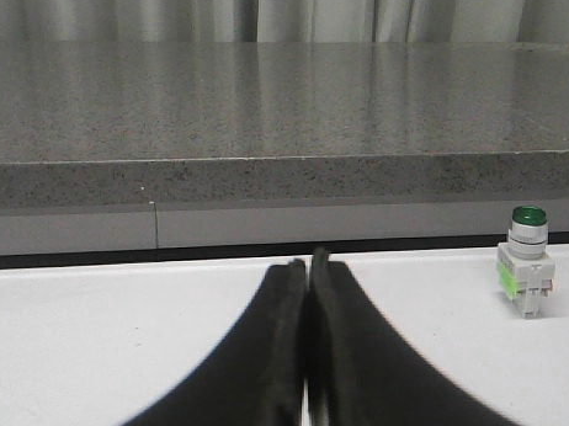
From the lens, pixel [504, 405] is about 38.2 cm away.
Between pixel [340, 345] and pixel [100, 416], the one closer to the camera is pixel [340, 345].
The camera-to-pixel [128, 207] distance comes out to 52.5 cm.
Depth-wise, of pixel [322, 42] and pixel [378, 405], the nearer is pixel [378, 405].
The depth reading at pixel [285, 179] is 51.4 cm.
